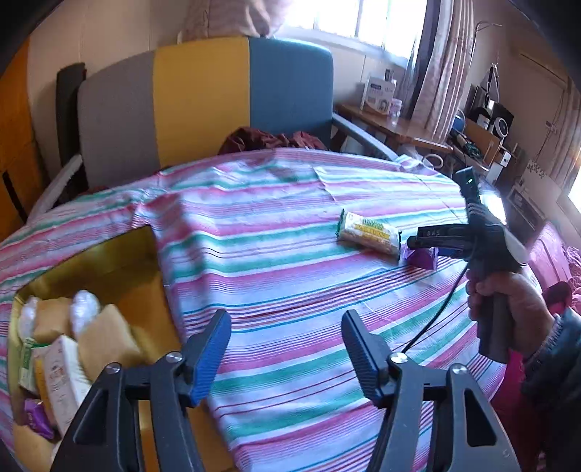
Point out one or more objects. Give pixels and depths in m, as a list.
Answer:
- dark red cloth (269, 140): 0.579 m
- gold tin (120, 261): 0.233 m
- bar (369, 232): 0.313 m
- wooden side table (392, 123): 0.893 m

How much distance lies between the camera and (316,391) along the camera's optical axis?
0.586ft

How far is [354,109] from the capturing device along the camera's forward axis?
98.3cm

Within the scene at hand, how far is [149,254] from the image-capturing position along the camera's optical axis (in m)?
0.25

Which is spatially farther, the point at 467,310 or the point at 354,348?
the point at 467,310

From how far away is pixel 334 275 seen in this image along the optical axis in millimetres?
278

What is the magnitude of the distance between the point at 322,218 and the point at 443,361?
0.905 ft

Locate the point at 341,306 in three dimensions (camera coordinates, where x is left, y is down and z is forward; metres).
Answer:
(-0.065, 0.061, 0.248)

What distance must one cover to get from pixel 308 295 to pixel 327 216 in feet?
0.51

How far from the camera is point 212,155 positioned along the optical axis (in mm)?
808

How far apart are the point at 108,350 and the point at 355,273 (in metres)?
0.29

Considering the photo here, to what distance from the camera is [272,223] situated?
328mm

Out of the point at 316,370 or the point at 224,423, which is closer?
the point at 224,423

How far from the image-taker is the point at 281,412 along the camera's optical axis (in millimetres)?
162

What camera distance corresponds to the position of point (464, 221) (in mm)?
422

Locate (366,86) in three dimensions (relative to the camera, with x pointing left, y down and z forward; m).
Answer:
(-0.426, -0.883, 0.880)

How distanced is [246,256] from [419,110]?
1.60 metres
